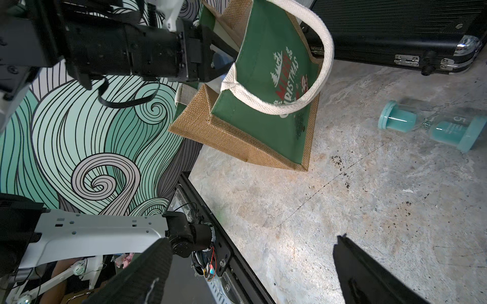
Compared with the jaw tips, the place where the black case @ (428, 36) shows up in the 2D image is higher.
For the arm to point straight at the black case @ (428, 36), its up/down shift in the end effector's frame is 11.4 cm up.
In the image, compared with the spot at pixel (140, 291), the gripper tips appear higher.
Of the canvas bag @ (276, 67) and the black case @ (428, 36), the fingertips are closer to the canvas bag.
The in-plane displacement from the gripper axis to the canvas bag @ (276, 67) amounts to 4.2 cm right and 7.7 cm up.
